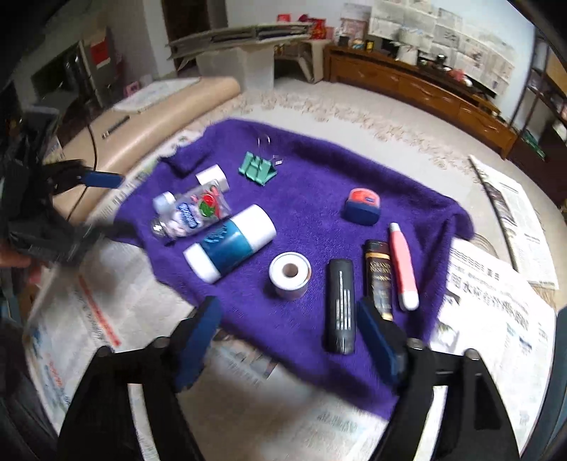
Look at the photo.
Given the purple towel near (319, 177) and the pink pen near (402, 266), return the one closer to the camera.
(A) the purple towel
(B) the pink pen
(B) the pink pen
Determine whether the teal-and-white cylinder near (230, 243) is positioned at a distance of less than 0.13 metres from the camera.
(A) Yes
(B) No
(B) No
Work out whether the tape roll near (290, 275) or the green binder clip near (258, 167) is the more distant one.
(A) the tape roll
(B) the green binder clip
(B) the green binder clip
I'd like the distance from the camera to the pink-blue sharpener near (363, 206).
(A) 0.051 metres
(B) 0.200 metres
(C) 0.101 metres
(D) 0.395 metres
(B) 0.200 metres
